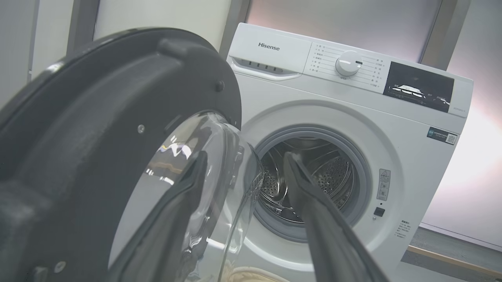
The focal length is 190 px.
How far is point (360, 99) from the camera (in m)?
0.448
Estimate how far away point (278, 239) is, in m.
0.560
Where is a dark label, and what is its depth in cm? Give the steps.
Position in the image: (438, 134)
Endpoints: (428, 131), (456, 140)
Span in pixels = √((456 − 428)² + (140 − 131)²) = 29 px
Physical span ≈ 6.7 cm
Depth = focal length × physical span / span in pixels = 190 × 6.7 / 29 = 43.9 cm
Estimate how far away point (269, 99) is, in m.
0.482
